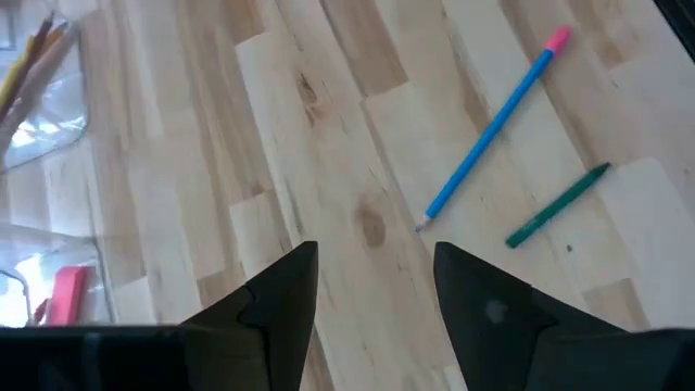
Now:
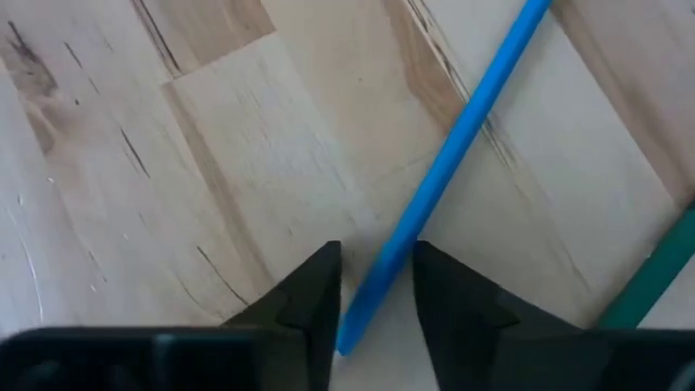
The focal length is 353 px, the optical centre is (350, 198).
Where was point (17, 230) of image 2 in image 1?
[298, 155]
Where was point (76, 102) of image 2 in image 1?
[324, 106]
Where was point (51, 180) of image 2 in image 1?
[312, 136]
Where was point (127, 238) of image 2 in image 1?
[339, 162]
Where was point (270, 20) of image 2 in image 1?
[406, 75]
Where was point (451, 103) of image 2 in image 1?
[483, 118]
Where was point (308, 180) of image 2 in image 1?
[416, 146]
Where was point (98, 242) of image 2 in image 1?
[328, 162]
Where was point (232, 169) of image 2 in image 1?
[385, 138]
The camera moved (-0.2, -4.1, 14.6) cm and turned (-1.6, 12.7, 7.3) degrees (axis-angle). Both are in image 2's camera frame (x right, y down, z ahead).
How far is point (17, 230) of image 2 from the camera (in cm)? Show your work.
Match in image 1: (298, 155)
Lens distortion: small
Corrected for the turn = (298, 155) rotated by (1.6, -12.7, -7.3) degrees = (208, 155)
Shift in x = 208 - 17 = 191 px
Pixels from centre = 208 - 350 = -142 px
Depth = (focal length * move right - pixels from centre * move ahead) / shift = (353 * (-0.2) - (-142) * 14.6) / 191 = (-70.6 - (-2073.2)) / 191 = 2002.6 / 191 = 10.5 cm
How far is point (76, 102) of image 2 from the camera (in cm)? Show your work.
Match in image 1: (324, 106)
Lens distortion: small
Corrected for the turn = (324, 106) rotated by (1.6, -12.7, -7.3) degrees = (229, 100)
Shift in x = 229 - 76 = 153 px
Pixels from centre = 229 - 350 = -121 px
Depth = (focal length * move right - pixels from centre * move ahead) / shift = (353 * (-0.2) - (-121) * 14.6) / 153 = (-70.6 - (-1766.6)) / 153 = 1696 / 153 = 11.1 cm
